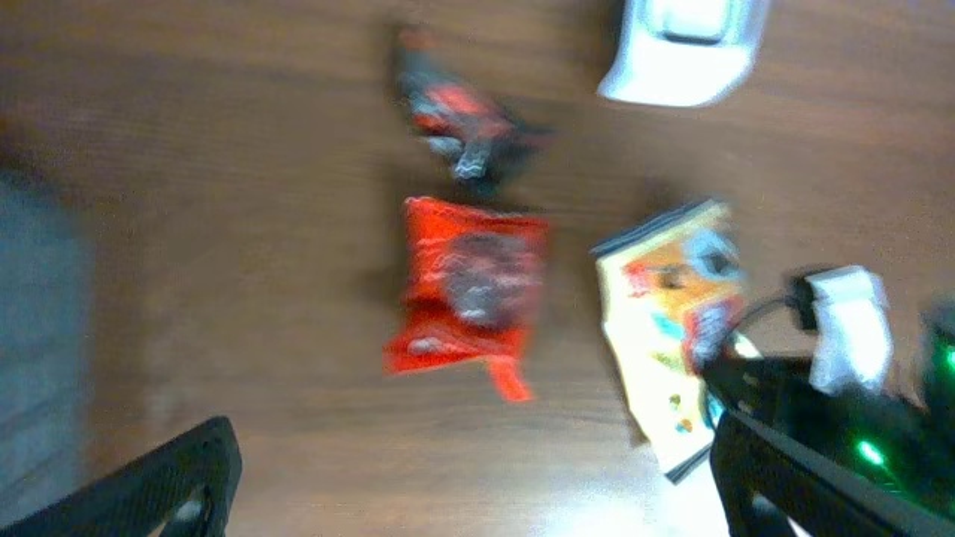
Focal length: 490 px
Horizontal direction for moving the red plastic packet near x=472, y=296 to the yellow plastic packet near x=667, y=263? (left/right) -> Right
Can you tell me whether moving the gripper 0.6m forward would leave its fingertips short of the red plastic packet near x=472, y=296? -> No
